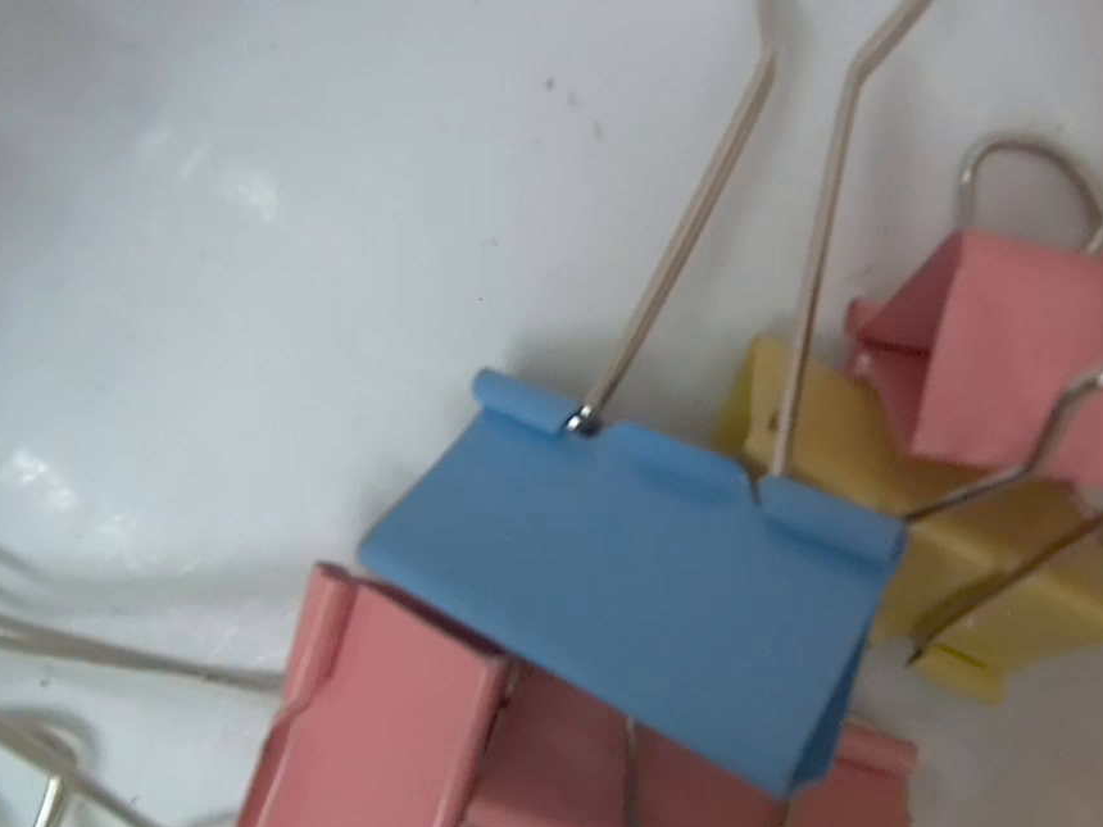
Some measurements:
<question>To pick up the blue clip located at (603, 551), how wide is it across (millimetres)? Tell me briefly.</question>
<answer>Roughly 26 millimetres.</answer>
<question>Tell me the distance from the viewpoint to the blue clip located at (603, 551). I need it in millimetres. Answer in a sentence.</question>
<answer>The camera is 86 millimetres from the blue clip located at (603, 551).</answer>
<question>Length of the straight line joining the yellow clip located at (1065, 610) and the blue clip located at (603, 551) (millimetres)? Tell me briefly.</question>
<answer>Looks like 53 millimetres.</answer>
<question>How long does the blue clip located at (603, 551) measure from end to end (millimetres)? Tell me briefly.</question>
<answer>48 millimetres.</answer>
